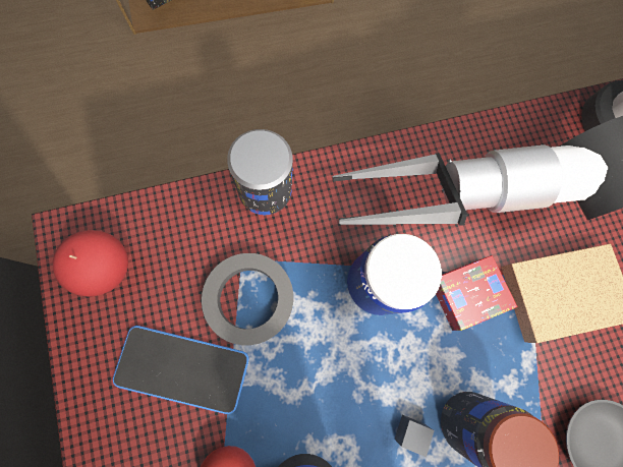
Q: Measure the straight-line distance from the box at 473,294 to the can at 262,170.
(A) 17.2cm (B) 9.6cm (C) 55.1cm (D) 30.8cm
A: D
Q: Find the depth of the can at 262,170.
(A) 9.3cm (B) 20.1cm (C) 43.2cm
A: C
Q: Tell me the distance from the viewpoint to the box at 473,294.
(A) 95.1cm (B) 25.9cm (C) 49.6cm
A: C
Q: Estimate how far the surface at 80,287 lies from the surface at 109,144 in the physical scene.
(A) 110.3cm (B) 179.9cm
A: A
